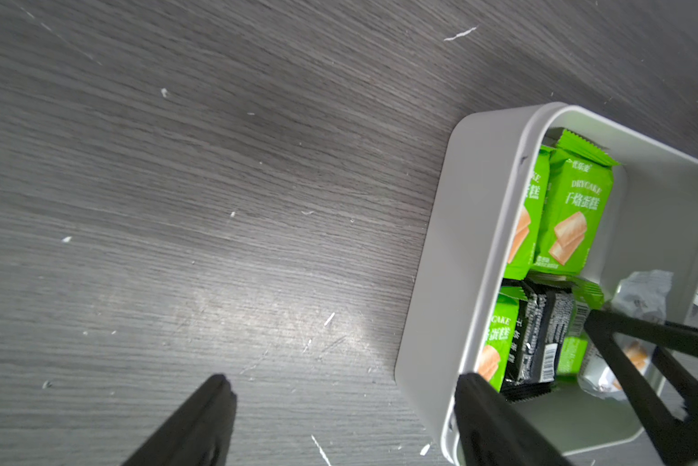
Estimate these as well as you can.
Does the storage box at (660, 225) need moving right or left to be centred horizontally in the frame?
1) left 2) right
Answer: 1)
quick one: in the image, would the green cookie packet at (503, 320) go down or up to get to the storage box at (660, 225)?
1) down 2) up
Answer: 2)
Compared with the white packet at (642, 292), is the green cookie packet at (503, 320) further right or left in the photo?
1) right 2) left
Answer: 2)
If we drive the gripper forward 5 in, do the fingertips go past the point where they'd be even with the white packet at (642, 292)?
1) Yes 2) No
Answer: 1)
